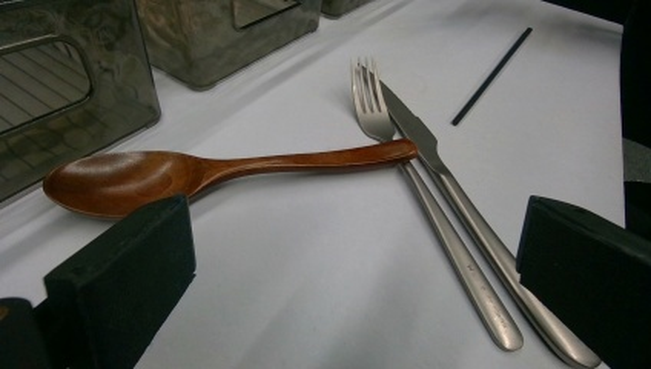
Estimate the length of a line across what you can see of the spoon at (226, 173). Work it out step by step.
Physical size ≈ 18.1 cm
Edge pixels: (45, 192), (415, 155)
Size in the image = √((415 - 45)² + (192 - 155)²) = 372 px
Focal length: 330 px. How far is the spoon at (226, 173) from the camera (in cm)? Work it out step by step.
Distance from the camera = focal length × physical size / size in the image = 330 × 18.1 / 372 = 16.1 cm
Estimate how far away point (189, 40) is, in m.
0.200
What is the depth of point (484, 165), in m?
0.216
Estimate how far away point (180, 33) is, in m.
0.197
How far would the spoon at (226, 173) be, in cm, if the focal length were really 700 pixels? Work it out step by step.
Distance from the camera = focal length × physical size / size in the image = 700 × 18.1 / 372 = 34.1 cm
